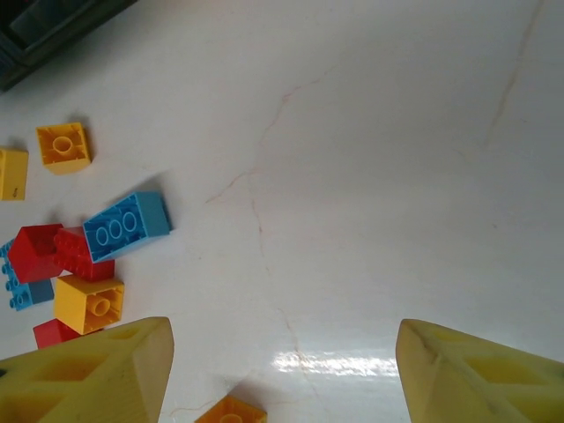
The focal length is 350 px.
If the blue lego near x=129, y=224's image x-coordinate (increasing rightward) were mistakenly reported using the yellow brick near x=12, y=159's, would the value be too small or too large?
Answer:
too small
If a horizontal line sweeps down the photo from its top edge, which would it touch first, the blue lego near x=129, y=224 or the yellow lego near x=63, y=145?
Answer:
the yellow lego
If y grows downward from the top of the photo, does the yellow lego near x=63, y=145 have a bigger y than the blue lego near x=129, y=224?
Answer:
no
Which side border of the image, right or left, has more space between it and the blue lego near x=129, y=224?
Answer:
right
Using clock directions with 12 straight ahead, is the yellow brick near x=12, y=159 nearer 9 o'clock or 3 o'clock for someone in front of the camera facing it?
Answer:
3 o'clock
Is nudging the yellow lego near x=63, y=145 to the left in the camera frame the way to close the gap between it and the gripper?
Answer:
no
